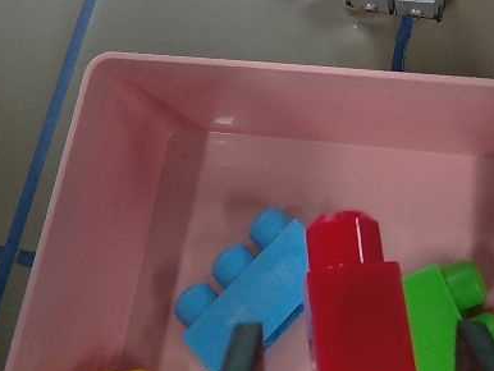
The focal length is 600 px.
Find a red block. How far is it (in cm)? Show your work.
Location: (356, 306)
Edges: (305, 304), (402, 291)
Span in the image = √((402 - 305)² + (304 - 291)²) = 98 px
Actual span ≈ 3.0 cm
Depth = focal length × actual span / span in the image = 600 × 3.0 / 98 = 18.4 cm
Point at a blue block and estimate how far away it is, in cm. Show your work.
Location: (265, 282)
Edges: (216, 259), (286, 329)
Span in the image = √((286 - 216)² + (329 - 259)²) = 99 px
Actual span ≈ 5.8 cm
Depth = focal length × actual span / span in the image = 600 × 5.8 / 99 = 35.2 cm
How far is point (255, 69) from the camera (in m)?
0.31
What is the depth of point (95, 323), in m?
0.35
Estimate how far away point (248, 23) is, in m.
0.44
